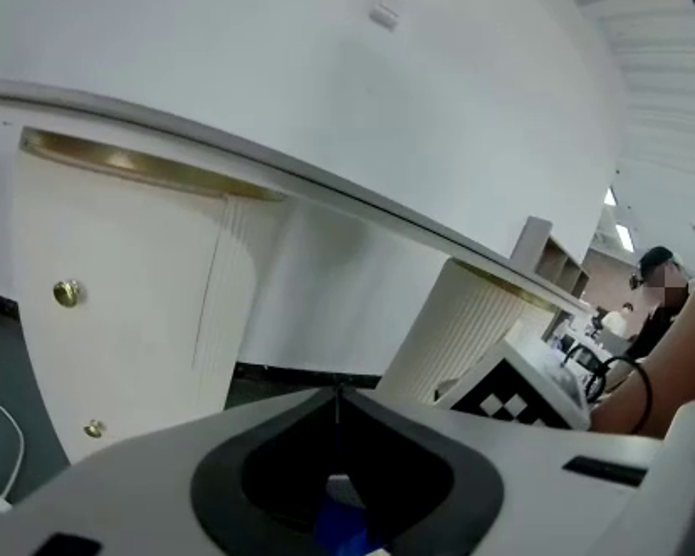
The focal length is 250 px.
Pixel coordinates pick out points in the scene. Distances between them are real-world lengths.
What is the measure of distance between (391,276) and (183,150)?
0.839m

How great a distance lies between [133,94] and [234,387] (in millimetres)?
969

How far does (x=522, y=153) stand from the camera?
2.974ft

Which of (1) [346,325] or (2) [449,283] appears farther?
(1) [346,325]

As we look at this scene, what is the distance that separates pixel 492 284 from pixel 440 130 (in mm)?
586

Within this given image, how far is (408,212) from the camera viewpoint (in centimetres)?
22.7

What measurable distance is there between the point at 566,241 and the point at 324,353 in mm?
1547

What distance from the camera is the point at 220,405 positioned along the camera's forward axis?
1.477 feet

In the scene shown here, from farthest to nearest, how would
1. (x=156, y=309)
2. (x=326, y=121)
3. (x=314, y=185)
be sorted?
(x=326, y=121), (x=156, y=309), (x=314, y=185)

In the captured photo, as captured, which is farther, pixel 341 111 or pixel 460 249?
pixel 341 111

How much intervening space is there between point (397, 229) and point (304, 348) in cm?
78.2

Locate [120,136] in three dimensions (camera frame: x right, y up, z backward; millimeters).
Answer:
(-137, 84, -107)

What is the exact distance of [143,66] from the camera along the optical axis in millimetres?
404

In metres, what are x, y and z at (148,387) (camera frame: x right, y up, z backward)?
(-0.247, -0.142, -0.255)

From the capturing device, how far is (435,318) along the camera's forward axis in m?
0.565

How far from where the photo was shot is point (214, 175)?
203mm

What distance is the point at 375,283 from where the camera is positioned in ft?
2.981

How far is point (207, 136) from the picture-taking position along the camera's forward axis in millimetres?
127

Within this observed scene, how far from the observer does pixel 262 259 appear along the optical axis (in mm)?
349

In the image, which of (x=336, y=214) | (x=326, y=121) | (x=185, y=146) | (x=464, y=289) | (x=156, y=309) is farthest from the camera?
(x=336, y=214)

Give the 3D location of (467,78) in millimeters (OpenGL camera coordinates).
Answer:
(433, 696, -700)

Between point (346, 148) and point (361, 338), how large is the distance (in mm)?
697

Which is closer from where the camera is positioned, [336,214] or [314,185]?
[314,185]
